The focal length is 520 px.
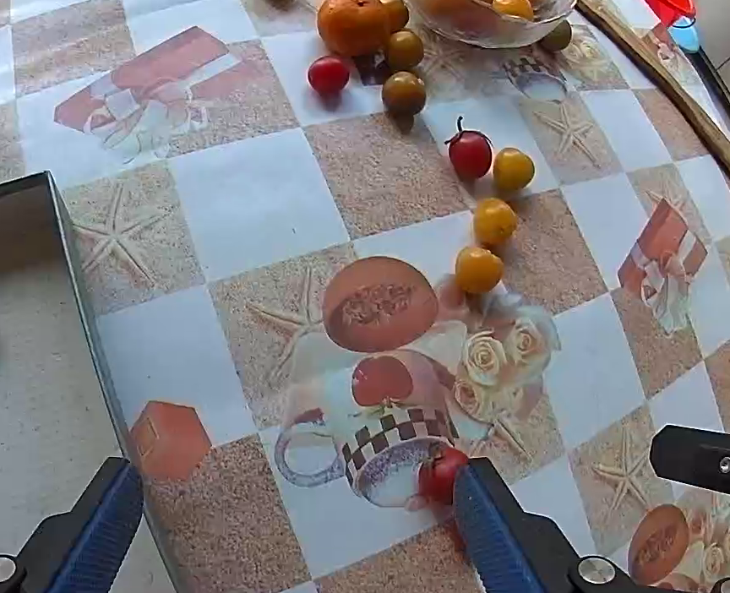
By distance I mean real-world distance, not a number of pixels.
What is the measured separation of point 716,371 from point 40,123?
41.0 centimetres

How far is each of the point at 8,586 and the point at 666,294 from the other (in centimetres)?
33.1

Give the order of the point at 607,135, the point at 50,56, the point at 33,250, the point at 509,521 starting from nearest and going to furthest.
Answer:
1. the point at 509,521
2. the point at 33,250
3. the point at 50,56
4. the point at 607,135

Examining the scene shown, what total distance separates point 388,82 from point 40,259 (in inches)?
7.21

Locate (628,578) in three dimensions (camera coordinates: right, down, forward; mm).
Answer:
(46, 46, 70)

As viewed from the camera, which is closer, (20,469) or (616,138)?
(20,469)

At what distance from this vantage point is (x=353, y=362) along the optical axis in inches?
8.41

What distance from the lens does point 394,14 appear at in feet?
0.869

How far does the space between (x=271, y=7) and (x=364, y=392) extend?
21.9 cm

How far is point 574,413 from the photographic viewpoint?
237mm

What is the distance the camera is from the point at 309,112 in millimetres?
246

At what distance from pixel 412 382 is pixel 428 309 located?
0.034 metres

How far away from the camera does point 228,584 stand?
172 millimetres

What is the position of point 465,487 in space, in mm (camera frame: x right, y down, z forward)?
(23, 43, 111)

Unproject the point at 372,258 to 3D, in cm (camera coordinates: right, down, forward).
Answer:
(0.3, -1.7, 23.0)

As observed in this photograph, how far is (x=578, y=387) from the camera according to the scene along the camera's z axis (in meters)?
0.242

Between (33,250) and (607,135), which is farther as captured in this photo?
(607,135)

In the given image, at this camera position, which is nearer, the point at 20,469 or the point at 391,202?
the point at 20,469

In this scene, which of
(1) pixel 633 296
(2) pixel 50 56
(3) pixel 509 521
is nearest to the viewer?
(3) pixel 509 521

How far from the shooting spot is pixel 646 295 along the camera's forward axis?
0.902ft

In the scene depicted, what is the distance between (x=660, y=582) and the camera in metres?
0.223

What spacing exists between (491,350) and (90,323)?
16.9 centimetres

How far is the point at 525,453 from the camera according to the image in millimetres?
224
